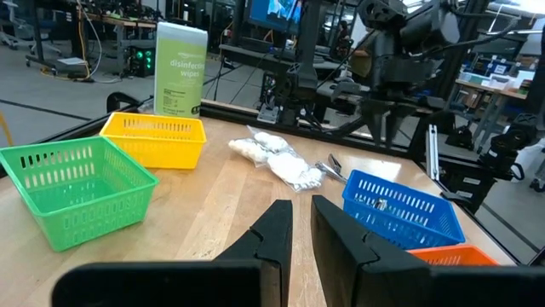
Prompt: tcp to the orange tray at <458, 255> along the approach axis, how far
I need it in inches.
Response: 6 in

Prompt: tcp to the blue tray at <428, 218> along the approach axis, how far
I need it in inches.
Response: 11 in

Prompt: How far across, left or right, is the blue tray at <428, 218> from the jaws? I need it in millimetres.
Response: 230 mm right

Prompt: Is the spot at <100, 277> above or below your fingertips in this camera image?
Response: below

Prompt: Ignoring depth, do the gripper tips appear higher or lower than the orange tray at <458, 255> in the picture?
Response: higher

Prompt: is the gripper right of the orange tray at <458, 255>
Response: no

